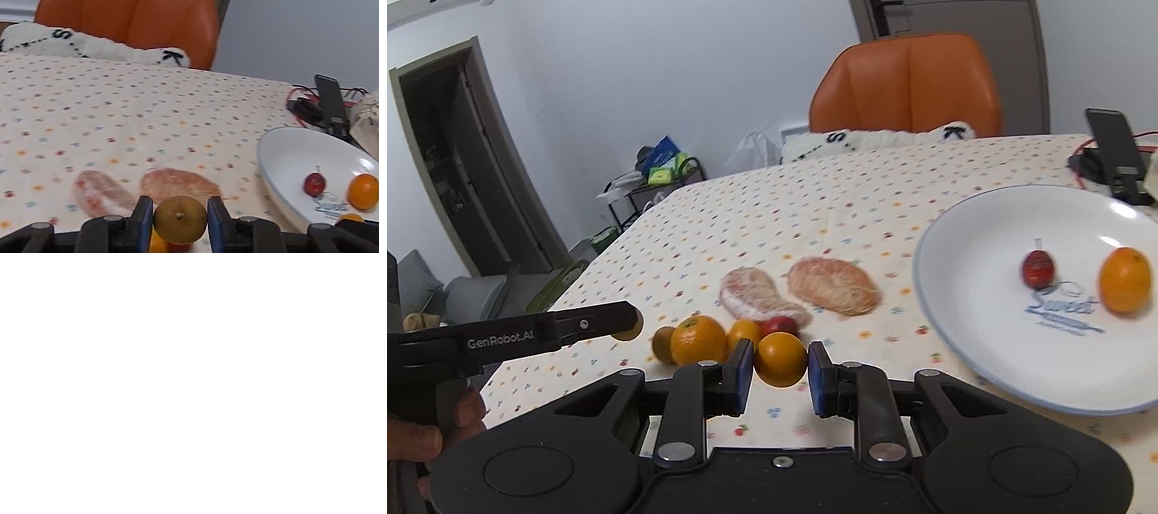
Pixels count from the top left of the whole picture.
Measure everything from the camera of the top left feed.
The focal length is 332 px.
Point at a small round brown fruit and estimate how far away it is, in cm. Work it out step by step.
Pixel: (180, 219)
Endpoints: (177, 195), (183, 246)
Span in the image = √((183 − 177)² + (246 − 195)²) = 51 px
Actual span ≈ 2.3 cm
Distance = focal length × actual span ÷ span in the image = 332 × 2.3 ÷ 51 = 15.0 cm
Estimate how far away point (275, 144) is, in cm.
35.5
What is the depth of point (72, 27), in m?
0.800
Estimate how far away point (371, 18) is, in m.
0.967
